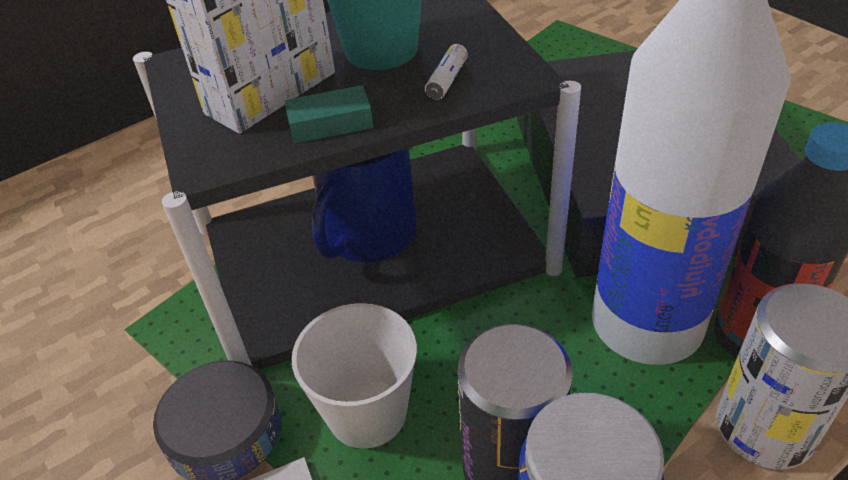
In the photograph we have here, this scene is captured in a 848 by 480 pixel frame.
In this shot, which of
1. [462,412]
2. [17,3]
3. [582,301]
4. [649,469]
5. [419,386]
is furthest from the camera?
[17,3]

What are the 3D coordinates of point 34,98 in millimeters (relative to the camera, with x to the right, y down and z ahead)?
(-430, -156, 820)

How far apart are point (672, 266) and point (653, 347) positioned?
89 millimetres

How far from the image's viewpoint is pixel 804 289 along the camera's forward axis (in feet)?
1.49

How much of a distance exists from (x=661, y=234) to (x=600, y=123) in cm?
21.8

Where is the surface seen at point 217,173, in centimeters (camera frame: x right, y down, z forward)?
(-12.9, -4.2, 46.5)

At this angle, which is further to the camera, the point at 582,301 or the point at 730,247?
the point at 582,301

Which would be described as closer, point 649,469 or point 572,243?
point 649,469

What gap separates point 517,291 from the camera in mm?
625

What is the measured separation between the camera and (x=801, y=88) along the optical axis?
2.635 feet

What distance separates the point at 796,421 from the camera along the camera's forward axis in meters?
0.46

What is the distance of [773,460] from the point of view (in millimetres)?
491

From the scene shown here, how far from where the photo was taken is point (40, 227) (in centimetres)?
72.1

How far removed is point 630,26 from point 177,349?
2.142 ft

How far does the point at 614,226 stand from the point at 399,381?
17.9 cm

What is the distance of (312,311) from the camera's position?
23.92 inches

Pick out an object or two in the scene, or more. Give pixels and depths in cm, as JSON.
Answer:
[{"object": "block", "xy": [329, 114], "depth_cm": 47.5}, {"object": "can", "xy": [506, 395], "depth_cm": 41.3}]

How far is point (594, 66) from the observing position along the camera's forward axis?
730 millimetres
